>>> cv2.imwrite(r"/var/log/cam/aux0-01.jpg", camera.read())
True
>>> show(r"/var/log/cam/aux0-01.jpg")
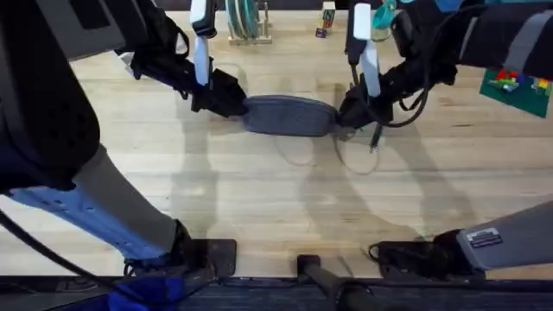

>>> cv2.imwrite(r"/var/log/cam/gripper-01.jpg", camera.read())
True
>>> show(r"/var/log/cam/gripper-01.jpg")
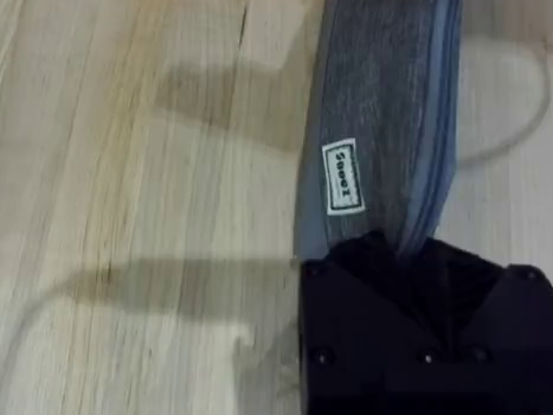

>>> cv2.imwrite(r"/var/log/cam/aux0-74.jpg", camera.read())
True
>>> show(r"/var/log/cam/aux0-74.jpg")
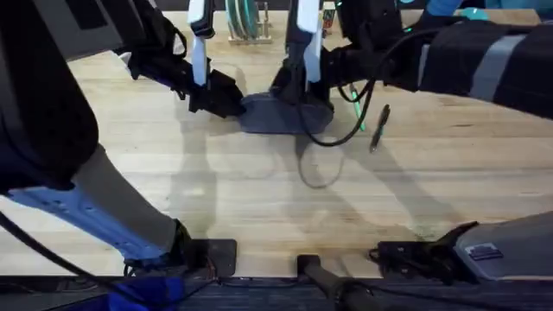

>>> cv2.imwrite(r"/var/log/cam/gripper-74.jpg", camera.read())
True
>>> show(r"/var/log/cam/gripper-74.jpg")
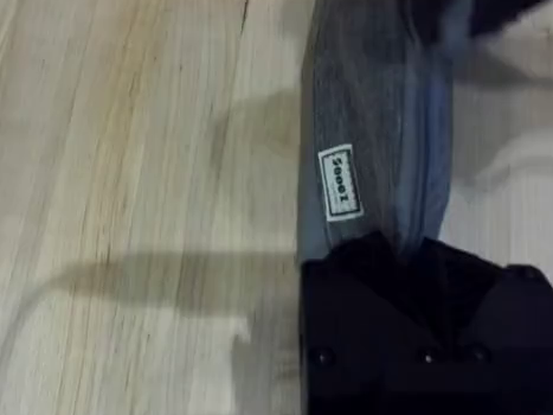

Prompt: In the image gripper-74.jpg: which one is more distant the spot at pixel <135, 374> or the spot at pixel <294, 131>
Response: the spot at pixel <294, 131>

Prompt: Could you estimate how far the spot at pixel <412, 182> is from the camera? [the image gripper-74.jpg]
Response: around 18.4 centimeters

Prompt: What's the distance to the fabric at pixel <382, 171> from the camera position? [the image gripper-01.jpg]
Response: around 19.6 centimeters

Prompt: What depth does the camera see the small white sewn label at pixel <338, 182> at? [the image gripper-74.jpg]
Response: around 21.2 centimeters

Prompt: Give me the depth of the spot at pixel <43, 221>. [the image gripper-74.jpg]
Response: around 24.4 centimeters

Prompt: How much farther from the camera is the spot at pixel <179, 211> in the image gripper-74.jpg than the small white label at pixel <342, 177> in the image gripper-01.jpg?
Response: 3.8 centimeters

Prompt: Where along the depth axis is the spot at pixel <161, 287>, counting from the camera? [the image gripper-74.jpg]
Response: around 24.1 centimeters

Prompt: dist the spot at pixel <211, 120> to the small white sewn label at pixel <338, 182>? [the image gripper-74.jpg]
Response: around 9.6 centimeters

